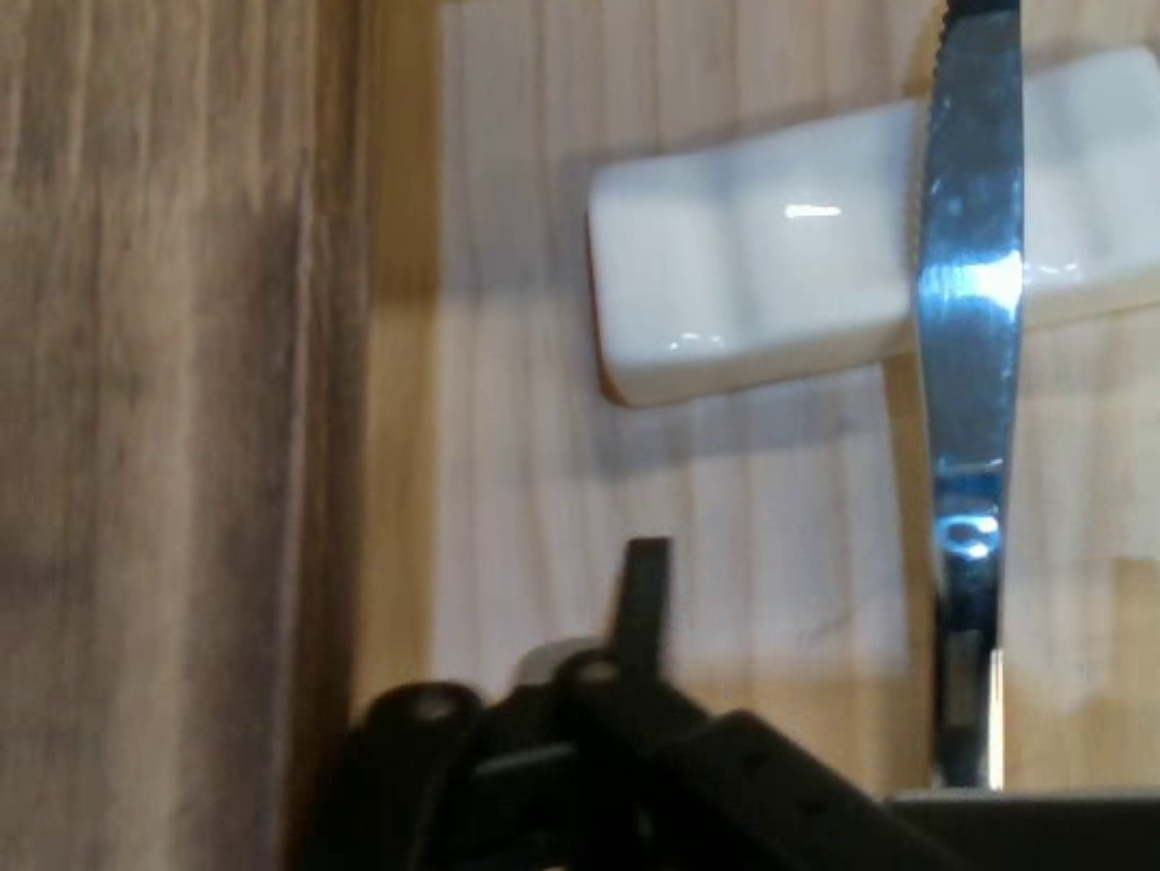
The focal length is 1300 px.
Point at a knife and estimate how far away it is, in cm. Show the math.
Position in the image: (971, 171)
Edge pixels: (917, 326), (1018, 326)
Size in the image = 1018 - 917 = 101 px
Actual size ≈ 1.6 cm
Depth = focal length × actual size / size in the image = 1300 × 1.6 / 101 = 20.6 cm
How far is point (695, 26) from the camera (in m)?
0.259
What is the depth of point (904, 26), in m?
0.252
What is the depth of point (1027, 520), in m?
0.228
